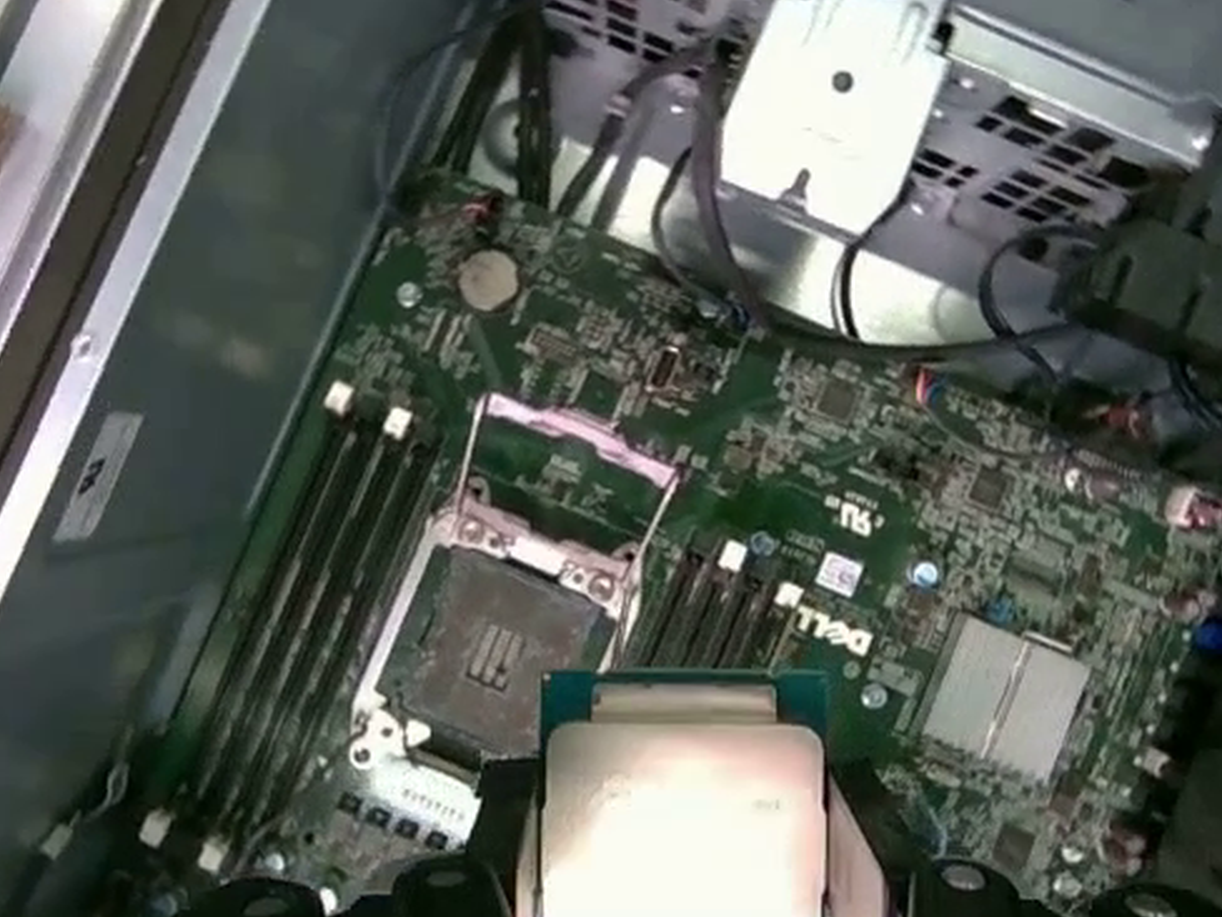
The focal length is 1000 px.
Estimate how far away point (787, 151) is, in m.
0.255
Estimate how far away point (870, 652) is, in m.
0.329
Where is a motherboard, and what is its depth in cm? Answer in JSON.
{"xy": [549, 464], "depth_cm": 33.1}
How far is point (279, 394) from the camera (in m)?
0.308
